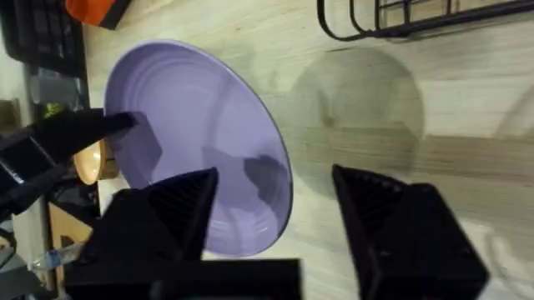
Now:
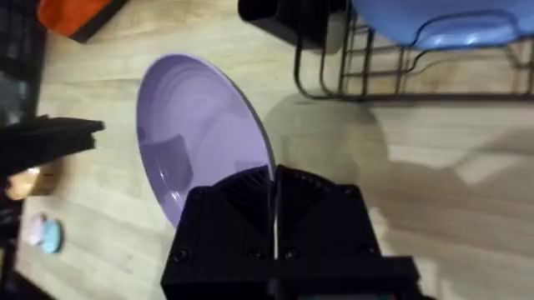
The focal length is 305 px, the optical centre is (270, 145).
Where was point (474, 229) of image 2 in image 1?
out of view
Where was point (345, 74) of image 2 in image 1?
[381, 6]
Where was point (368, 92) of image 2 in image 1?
[412, 21]
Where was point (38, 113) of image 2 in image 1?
[90, 103]
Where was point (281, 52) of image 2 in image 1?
out of view
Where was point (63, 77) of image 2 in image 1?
[103, 67]
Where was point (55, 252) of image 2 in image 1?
hidden
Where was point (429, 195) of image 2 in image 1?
[499, 134]
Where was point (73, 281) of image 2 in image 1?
hidden
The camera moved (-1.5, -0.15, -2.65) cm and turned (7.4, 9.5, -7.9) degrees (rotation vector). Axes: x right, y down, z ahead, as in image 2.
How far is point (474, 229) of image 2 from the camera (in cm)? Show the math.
In image 1: out of view, so can't triangulate
Depth by eye ≈ 29.9 cm
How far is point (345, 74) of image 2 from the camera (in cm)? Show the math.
In image 1: (381, 6)
Lens distortion: small
With the camera's turn undone = (381, 6) rotated by (-7.4, -9.5, 7.9) degrees = (337, 68)
Shift in x = 337 − 345 = -8 px, too small to triangulate
Depth by eye ≈ 37.7 cm
